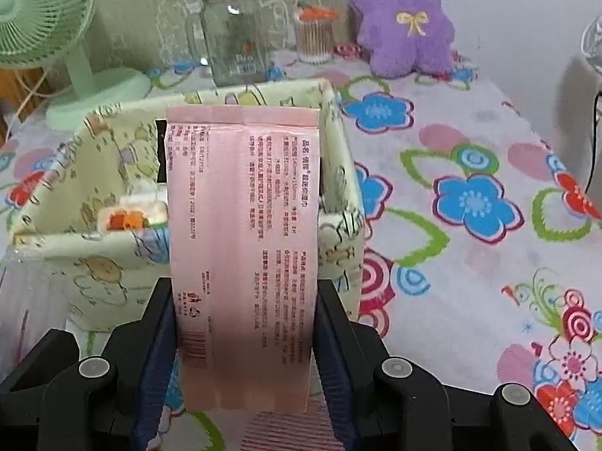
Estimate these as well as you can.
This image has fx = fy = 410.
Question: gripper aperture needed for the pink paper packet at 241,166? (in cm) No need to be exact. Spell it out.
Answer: four centimetres

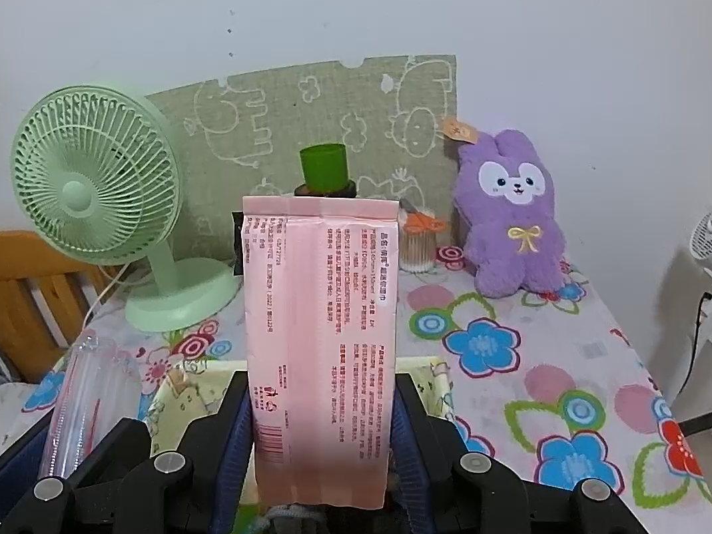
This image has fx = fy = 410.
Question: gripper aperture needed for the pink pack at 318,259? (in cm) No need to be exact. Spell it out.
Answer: four centimetres

